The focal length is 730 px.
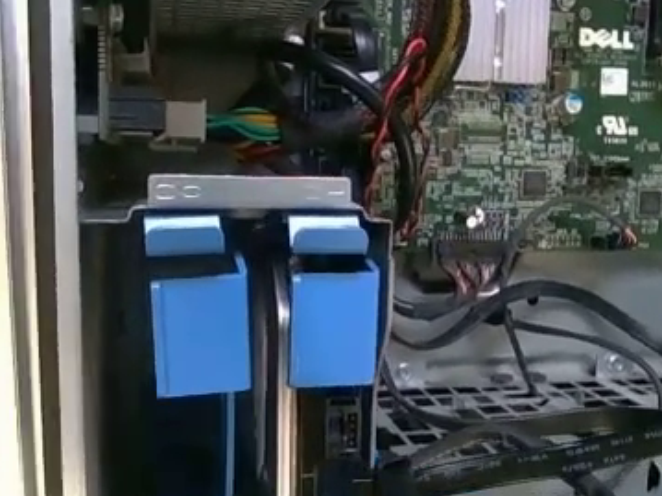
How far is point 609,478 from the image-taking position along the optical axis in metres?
0.251

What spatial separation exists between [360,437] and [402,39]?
0.182 metres

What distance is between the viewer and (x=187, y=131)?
0.650 feet

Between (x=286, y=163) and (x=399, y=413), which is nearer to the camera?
(x=286, y=163)

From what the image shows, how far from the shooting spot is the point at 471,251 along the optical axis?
1.023ft

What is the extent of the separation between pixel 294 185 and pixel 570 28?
0.206 metres

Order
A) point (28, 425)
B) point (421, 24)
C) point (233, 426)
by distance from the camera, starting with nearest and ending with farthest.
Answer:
point (233, 426), point (421, 24), point (28, 425)

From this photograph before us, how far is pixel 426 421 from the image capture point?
280mm

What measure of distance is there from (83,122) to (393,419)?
0.177m

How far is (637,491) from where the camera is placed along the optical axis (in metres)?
0.254

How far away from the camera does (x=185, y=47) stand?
0.914 ft

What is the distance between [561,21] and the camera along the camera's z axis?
0.314m

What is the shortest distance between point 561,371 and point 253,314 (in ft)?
0.716

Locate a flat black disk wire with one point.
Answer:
(526, 452)

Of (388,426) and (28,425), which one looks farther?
(28,425)

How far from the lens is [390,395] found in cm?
30.8

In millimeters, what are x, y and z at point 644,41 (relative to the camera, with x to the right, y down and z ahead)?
(136, -90, 324)

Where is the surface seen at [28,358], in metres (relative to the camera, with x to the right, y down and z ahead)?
(-0.128, 0.047, 0.302)
